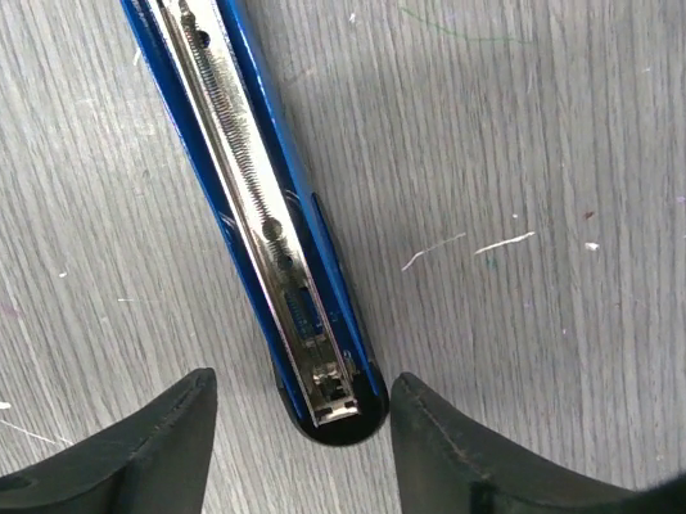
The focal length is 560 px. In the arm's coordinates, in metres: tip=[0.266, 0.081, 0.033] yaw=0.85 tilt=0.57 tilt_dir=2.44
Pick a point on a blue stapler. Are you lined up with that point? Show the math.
Blue stapler: pixel (194, 35)
Going straight down, the gripper lands at: (299, 382)
Error right in the picture ≈ -0.022 m
Error up in the picture ≈ 0.084 m
Picture right, in the arm's axes = (cos(yaw), sin(yaw)) = (cos(0.85), sin(0.85)) = (0.660, 0.751)
Picture up, in the arm's axes = (-sin(yaw), cos(yaw)) = (-0.751, 0.660)
Move = error right × picture right + error up × picture up = -0.022 × (0.660, 0.751) + 0.084 × (-0.751, 0.660) = (-0.078, 0.039) m
Target = tip + move = (0.266, 0.081) + (-0.078, 0.039) = (0.188, 0.120) m
Distance to move = √((-0.078)² + 0.039²) = 0.087 m
Lined up (within 0.02 m)? 0.087 ≥ 0.02, so no
